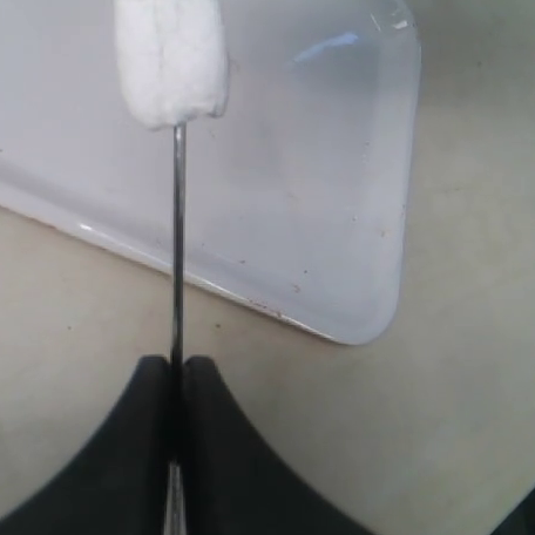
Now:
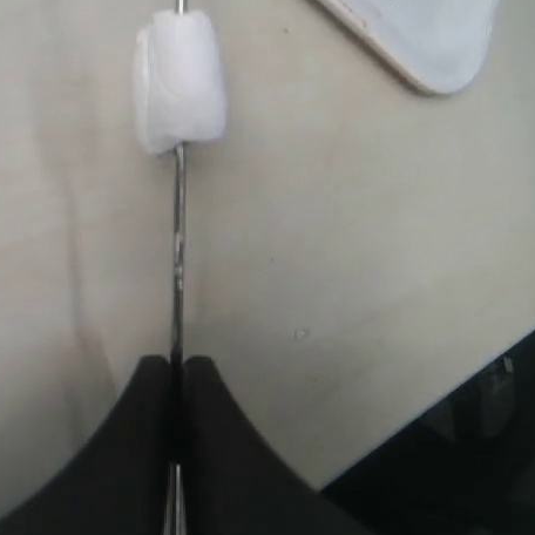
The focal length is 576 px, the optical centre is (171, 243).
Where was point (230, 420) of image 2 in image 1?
on the gripper
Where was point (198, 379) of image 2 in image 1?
on the gripper
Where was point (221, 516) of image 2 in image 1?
on the gripper
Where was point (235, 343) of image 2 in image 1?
out of view
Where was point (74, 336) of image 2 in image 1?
out of view
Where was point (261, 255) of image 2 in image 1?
hidden
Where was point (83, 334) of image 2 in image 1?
out of view
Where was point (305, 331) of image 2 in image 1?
out of view
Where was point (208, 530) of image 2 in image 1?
on the gripper
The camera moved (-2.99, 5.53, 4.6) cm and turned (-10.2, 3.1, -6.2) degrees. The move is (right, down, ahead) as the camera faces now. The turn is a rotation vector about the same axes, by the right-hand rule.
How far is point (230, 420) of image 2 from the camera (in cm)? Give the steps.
In image 1: it moves with the camera, so can't triangulate
Depth by eye ≈ 9.0 cm
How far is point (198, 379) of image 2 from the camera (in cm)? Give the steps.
In image 1: it moves with the camera, so can't triangulate
Depth by eye ≈ 10.3 cm
